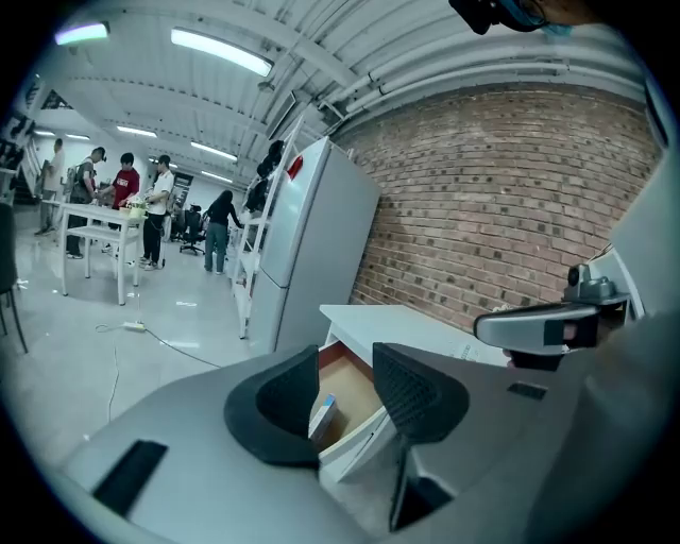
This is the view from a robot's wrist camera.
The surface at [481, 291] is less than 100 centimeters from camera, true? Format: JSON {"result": true}
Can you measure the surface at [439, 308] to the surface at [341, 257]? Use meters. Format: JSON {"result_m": 0.633}
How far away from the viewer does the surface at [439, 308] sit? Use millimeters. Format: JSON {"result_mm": 753}
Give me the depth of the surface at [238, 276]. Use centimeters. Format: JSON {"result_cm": 182.9}
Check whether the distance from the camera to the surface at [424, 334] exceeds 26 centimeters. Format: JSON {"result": true}
